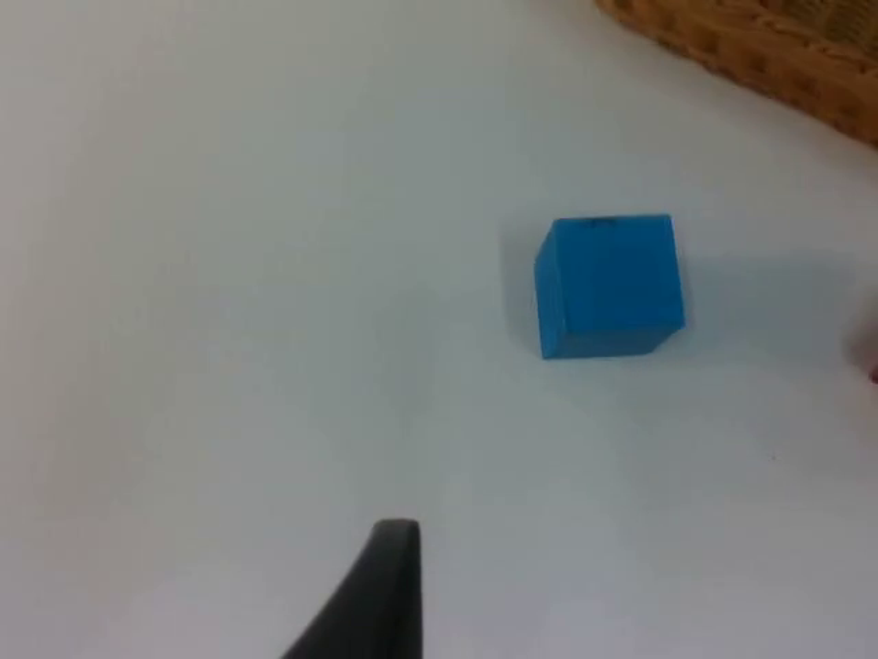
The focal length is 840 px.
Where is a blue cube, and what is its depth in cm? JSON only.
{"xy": [605, 271], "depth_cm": 34.4}
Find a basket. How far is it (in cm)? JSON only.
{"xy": [805, 54], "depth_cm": 36.2}
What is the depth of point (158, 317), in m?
0.37
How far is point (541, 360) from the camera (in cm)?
38.2
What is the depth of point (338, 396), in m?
0.37
